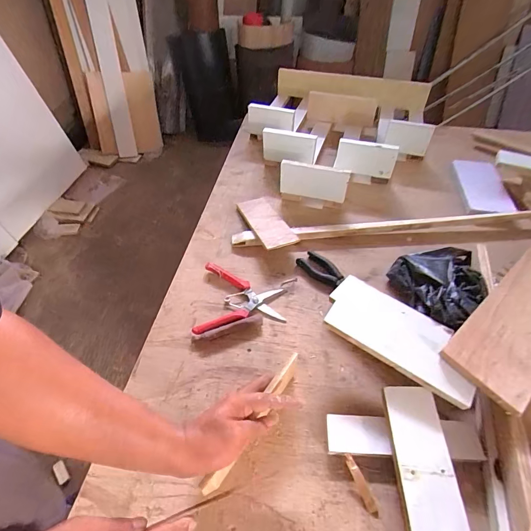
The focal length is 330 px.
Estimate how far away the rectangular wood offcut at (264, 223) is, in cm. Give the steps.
Endpoints: (247, 200), (284, 246)
Physical size: about 13.1 cm
Apparent size = sqrt((284 - 247)^2 + (246 - 200)^2) = 59 px
Distance = focal length * physical size / apparent size = 330 * 13.1 / 59 = 73.3 cm
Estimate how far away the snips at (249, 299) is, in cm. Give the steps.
Endpoints: (192, 333), (295, 278)
Physical size: about 21.7 cm
Apparent size = sqrt((295 - 192)^2 + (333 - 278)^2) = 117 px
Distance = focal length * physical size / apparent size = 330 * 21.7 / 117 = 61.2 cm
